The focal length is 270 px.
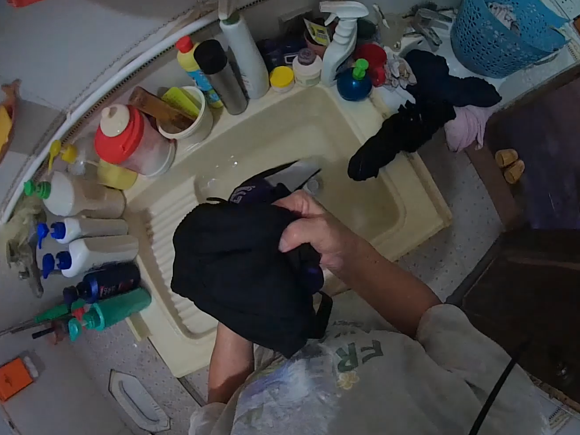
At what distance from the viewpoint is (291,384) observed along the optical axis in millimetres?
259

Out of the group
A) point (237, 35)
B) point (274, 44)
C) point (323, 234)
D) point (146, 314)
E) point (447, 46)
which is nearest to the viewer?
point (323, 234)

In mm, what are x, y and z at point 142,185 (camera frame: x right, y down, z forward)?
(-383, -82, 620)

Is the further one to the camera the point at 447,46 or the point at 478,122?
the point at 447,46

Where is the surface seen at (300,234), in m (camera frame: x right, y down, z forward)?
(0.009, 0.016, 0.254)

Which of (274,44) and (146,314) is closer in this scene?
(274,44)

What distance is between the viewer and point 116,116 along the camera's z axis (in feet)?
1.367

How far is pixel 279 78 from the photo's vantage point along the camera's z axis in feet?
1.913

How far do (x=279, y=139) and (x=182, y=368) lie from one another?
75.2cm

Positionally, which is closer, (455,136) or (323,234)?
(323,234)

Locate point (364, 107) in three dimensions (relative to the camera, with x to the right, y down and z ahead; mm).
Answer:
(168, -260, 584)

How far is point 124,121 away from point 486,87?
900 millimetres

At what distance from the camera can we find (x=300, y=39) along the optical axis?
0.516 meters

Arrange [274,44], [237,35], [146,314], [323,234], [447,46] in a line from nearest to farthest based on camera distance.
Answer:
[323,234] < [237,35] < [274,44] < [146,314] < [447,46]

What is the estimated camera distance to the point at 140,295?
0.561m

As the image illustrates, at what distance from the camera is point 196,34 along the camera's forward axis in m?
0.457

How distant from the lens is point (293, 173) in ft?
1.832

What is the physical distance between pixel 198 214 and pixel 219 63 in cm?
29.8

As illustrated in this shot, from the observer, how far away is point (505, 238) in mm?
1216

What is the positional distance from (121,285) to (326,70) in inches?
26.05

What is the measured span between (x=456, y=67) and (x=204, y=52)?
80.7cm

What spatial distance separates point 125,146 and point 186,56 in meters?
0.201

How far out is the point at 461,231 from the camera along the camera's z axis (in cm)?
124.9
